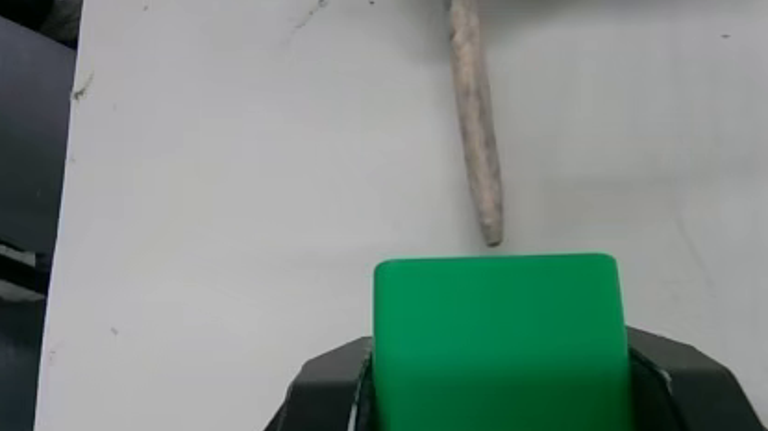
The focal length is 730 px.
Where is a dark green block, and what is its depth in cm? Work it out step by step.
Location: (507, 383)
Endpoints: (376, 392), (629, 378)
Apparent span = sqrt((629 - 376)^2 + (392 - 378)^2) = 253 px
Physical span ≈ 2.7 cm
Distance = focal length * physical span / apparent span = 730 * 2.7 / 253 = 7.8 cm
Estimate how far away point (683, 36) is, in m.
0.127
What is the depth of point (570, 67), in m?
0.124
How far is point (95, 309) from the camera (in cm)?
11.1
